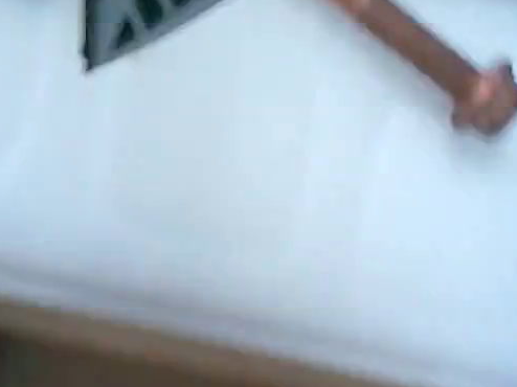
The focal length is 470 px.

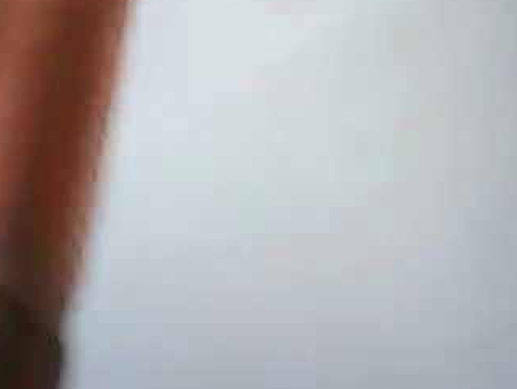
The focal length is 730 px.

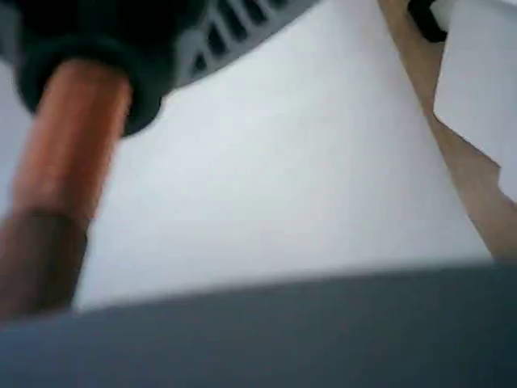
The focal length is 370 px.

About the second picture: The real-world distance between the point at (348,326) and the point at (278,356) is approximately 1 inch.
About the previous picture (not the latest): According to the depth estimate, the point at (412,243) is 9 inches from the camera.
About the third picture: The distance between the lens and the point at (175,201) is 11 inches.
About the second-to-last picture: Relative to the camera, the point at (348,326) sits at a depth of 9 inches.
